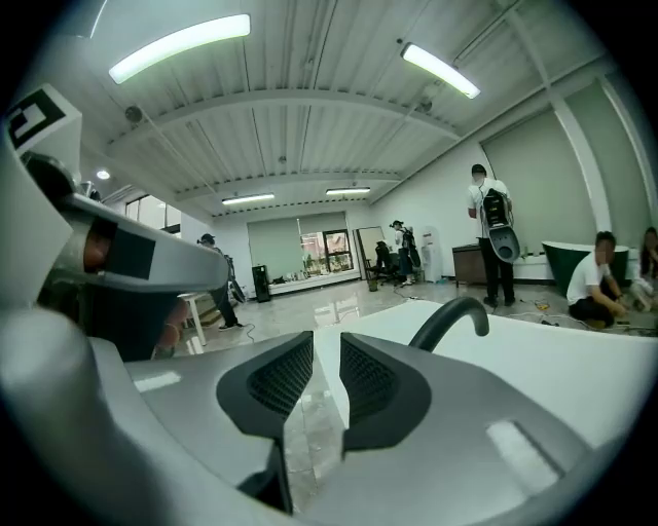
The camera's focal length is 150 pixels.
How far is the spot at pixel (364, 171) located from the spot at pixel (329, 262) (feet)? 8.3 feet
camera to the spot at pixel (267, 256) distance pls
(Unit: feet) 13.8 feet
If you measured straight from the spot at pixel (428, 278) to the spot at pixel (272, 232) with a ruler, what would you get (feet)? 13.5 feet
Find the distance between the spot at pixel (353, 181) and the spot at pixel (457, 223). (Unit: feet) 7.9 feet
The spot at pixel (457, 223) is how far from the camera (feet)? 7.9 feet
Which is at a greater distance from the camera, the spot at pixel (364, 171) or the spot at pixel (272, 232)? the spot at pixel (272, 232)
